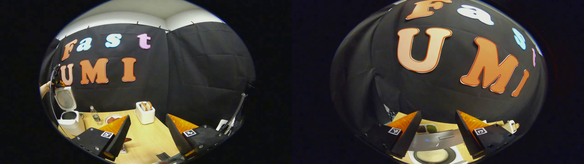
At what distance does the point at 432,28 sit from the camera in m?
0.260

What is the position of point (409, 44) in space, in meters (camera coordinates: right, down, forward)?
(-0.151, -0.227, 0.323)

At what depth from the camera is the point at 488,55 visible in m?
0.268

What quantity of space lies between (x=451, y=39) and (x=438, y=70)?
185 millimetres

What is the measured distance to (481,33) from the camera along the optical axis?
228 mm

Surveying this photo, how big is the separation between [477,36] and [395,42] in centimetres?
46.7

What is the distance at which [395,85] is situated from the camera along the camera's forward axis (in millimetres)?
542

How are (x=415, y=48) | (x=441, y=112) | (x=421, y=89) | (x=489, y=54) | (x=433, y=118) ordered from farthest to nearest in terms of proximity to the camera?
(x=433, y=118)
(x=441, y=112)
(x=421, y=89)
(x=415, y=48)
(x=489, y=54)

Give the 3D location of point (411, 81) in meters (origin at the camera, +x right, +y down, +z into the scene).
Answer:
(-0.165, -0.003, 0.439)

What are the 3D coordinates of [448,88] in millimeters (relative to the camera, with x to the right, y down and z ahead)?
(55, 36, 399)

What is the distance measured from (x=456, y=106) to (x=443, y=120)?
0.245 meters

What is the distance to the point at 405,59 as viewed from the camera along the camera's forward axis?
14.50 inches

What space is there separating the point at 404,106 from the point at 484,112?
72.5cm

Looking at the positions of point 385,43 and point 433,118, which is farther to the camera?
point 433,118

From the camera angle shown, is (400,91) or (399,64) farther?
(400,91)

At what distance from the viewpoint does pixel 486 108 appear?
1.403ft

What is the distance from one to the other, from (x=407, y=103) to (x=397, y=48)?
19.77 inches

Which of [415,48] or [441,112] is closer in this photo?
[415,48]

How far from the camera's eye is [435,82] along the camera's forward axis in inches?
15.68

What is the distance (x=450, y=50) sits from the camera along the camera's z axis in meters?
0.303

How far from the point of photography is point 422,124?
43.1 centimetres

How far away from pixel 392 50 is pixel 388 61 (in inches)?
4.21

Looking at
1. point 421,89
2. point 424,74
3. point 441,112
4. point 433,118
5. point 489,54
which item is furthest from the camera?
point 433,118
